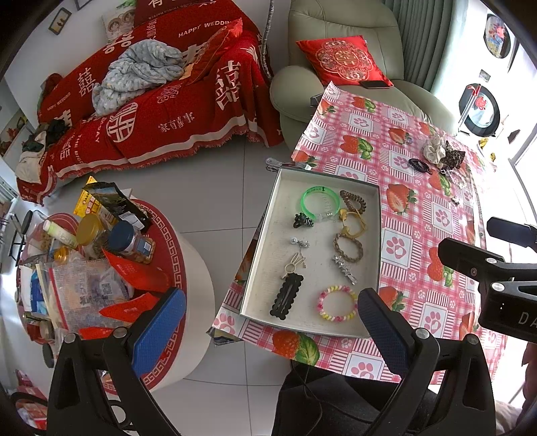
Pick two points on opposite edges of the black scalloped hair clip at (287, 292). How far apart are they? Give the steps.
Physical size ≈ 7.8 cm
Opposite edges: (276, 317), (296, 273)
Apparent size = √((296 − 276)² + (317 − 273)²) = 48 px
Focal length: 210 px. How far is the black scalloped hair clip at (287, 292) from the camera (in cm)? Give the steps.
Depth = focal length × physical size ÷ apparent size = 210 × 7.8 ÷ 48 = 34.1 cm
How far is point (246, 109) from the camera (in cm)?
90.7
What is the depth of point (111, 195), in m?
0.448
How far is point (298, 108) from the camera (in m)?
0.706
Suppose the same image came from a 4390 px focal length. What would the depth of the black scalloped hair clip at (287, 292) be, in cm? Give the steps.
Depth = focal length × physical size ÷ apparent size = 4390 × 7.8 ÷ 48 = 713.4 cm
